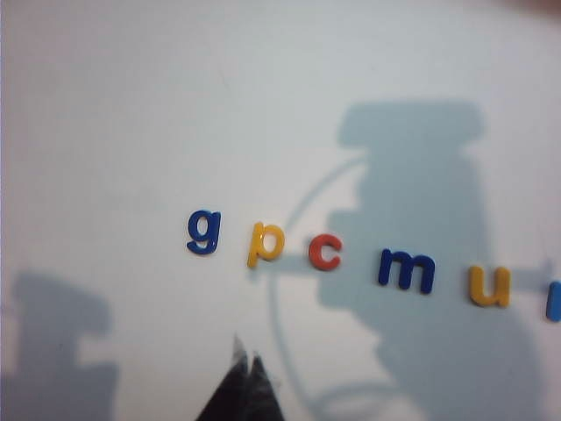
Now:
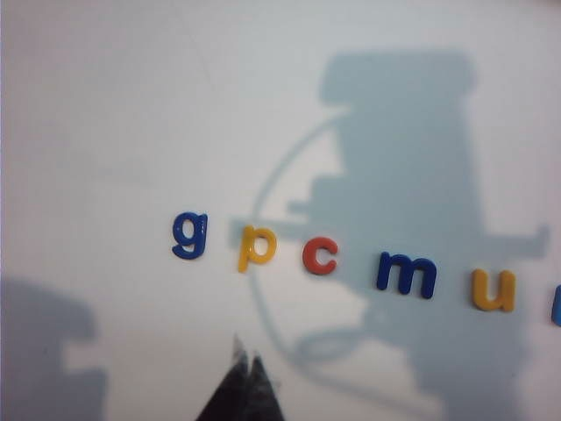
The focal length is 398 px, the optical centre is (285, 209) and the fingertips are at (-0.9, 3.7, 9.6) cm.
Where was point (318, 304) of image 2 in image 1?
[322, 299]
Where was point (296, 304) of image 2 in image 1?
[301, 299]
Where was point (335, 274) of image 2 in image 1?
[338, 270]
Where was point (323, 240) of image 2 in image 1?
[328, 237]
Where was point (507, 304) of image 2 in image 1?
[502, 300]
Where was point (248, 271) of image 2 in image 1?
[257, 266]
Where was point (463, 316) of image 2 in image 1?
[460, 311]
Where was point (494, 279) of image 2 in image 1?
[490, 275]
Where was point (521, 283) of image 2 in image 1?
[515, 280]
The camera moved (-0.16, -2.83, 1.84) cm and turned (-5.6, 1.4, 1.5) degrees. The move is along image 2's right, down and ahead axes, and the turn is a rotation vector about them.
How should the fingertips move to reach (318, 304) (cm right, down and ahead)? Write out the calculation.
Same point in image 1: (322, 299)
Lens distortion: small
Corrected for the turn = (322, 299) rotated by (5.6, -1.4, -1.5) degrees = (313, 258)
Shift in y = 258 - 304 = -46 px
Pixels from centre = 258 - 209 = 49 px
Depth = (focal length × move down - pixels from centre × move ahead) / shift = (398 × (-2.83) - 49 × 1.84) / (-46) = (-1126.34 - 90.16) / (-46) = -1216.5 / (-46) = 26.4 cm
Right of the camera = (x - centre x) × depth / focal length = (318 - 285) × 26.4 / 398 = 2.2 cm
Down from the camera = (y - centre y) × depth / focal length = (304 - 209) × 26.4 / 398 = 6.3 cm
Offset = (right, down, depth) - fingertips = (2.2, 6.3, 26.4) - (-0.9, 3.7, 9.6) = (3.1, 2.6, 16.8) cm
If I closed now, would that point be between the fingertips? no
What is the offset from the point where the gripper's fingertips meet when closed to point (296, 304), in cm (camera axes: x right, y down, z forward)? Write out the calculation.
Same point in image 1: (301, 299)
Lens distortion: small
Corrected for the turn = (301, 299) rotated by (5.6, -1.4, -1.5) degrees = (293, 259)
Shift in y = 259 - 304 = -45 px
Pixels from centre = 259 - 209 = 50 px
Depth = (focal length × move down - pixels from centre × move ahead) / shift = (398 × (-2.83) - 50 × 1.84) / (-45) = (-1126.34 - 92) / (-45) = -1218.34 / (-45) = 27.1 cm
Right of the camera = (x - centre x) × depth / focal length = (296 - 285) × 27.1 / 398 = 0.7 cm
Down from the camera = (y - centre y) × depth / focal length = (304 - 209) × 27.1 / 398 = 6.5 cm
Offset = (right, down, depth) - fingertips = (0.7, 6.5, 27.1) - (-0.9, 3.7, 9.6) = (1.6, 2.8, 17.5) cm
If I closed now, would that point be between the fingertips? no
